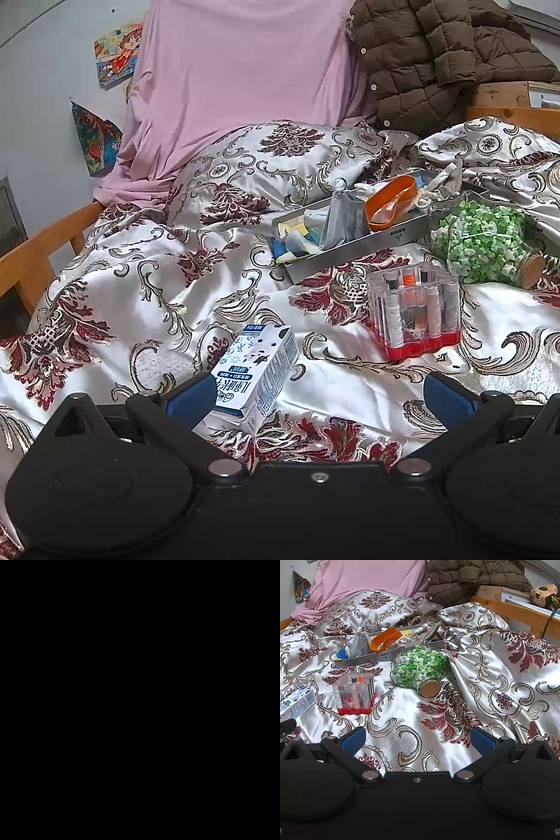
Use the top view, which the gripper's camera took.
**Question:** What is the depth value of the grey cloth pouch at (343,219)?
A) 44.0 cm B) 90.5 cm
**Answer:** A) 44.0 cm

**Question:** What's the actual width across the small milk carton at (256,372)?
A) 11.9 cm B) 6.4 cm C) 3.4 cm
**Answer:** B) 6.4 cm

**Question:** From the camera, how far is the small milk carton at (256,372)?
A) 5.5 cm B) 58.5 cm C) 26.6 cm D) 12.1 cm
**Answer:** C) 26.6 cm

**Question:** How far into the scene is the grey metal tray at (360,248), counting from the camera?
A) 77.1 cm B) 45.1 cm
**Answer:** B) 45.1 cm

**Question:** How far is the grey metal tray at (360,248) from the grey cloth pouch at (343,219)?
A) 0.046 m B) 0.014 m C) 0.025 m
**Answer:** A) 0.046 m

